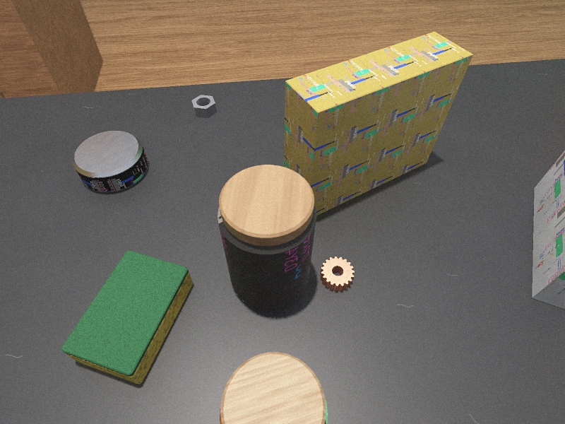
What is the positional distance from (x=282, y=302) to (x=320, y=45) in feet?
6.034

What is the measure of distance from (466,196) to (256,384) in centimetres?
36.8

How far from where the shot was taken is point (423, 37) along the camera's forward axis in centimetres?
40.5

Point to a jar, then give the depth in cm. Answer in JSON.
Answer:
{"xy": [268, 234], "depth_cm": 27.8}

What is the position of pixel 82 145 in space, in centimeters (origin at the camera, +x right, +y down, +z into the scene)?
(-25.4, -8.4, 47.4)

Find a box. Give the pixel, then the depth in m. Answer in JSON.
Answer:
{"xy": [370, 116], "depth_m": 0.368}

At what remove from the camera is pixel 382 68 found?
367 mm

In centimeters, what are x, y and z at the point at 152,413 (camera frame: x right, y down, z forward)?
(-11.1, 17.2, 32.0)

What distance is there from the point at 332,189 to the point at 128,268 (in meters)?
0.233

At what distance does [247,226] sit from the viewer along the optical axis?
0.925 feet

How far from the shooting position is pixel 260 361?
241mm

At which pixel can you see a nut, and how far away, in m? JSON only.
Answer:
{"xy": [204, 106], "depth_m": 0.556}

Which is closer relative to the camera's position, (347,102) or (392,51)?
(347,102)

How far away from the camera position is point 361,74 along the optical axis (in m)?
0.361

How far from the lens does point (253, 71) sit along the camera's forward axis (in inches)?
70.04

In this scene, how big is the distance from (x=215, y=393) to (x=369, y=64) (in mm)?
342

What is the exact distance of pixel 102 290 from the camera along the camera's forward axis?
35.5 cm

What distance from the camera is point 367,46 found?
1924 mm

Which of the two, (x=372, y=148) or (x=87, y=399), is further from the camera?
(x=372, y=148)

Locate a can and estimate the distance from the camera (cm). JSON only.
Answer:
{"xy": [110, 161], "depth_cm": 45.7}

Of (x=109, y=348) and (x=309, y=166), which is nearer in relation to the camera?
(x=109, y=348)
